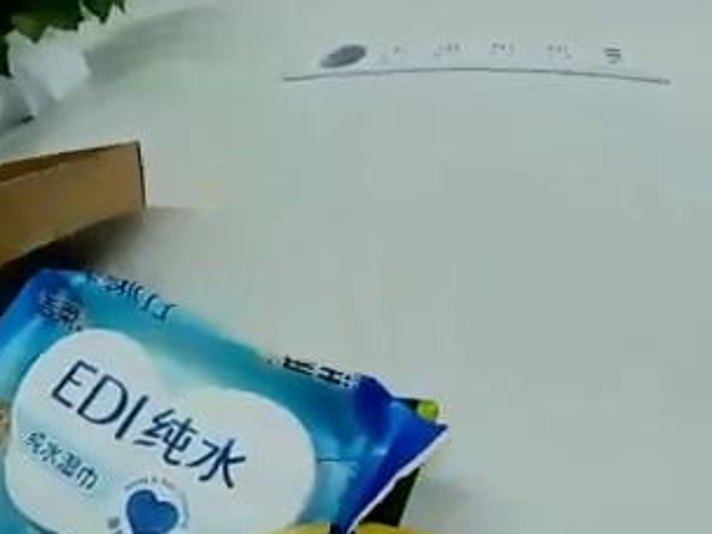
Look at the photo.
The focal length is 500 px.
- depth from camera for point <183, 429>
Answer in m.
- 0.135 m
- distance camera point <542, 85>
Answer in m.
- 0.292 m
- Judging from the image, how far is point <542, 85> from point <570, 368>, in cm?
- 20.6 cm
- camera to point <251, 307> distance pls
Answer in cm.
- 22.1 cm
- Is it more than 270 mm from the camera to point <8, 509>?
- No
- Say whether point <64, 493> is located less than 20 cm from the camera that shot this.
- Yes
